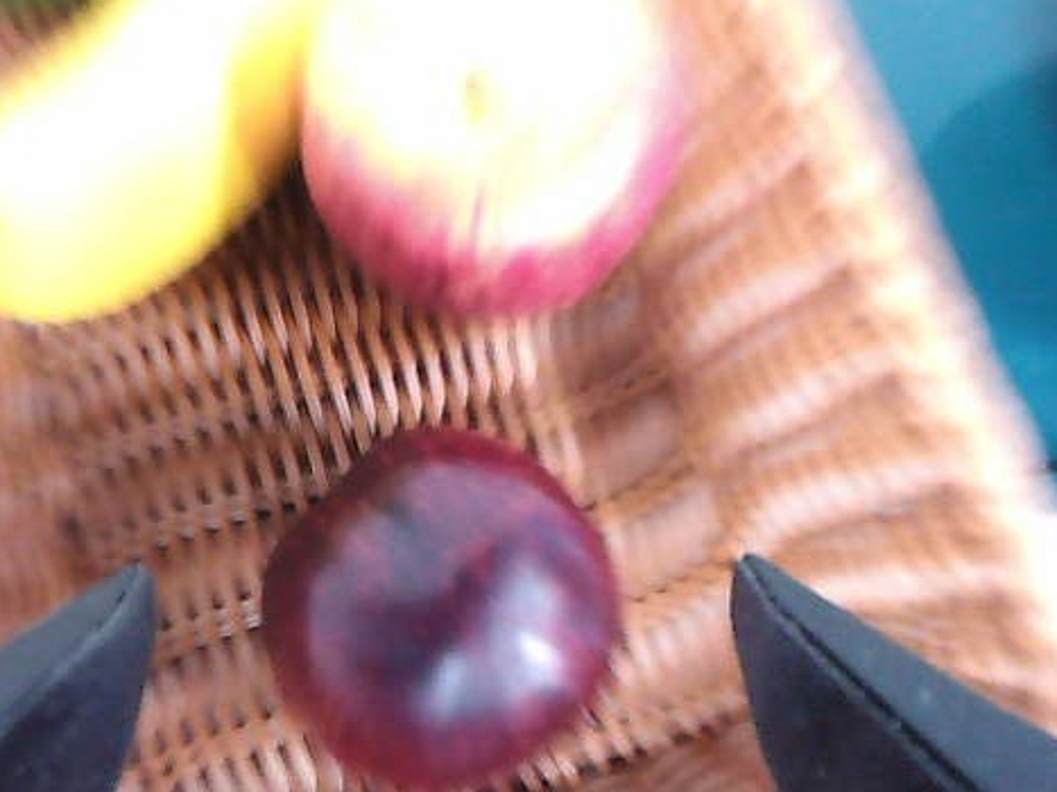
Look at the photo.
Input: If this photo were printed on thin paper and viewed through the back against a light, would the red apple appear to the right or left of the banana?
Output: left
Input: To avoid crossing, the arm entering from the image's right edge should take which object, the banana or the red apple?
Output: the red apple
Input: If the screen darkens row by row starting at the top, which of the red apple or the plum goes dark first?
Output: the red apple
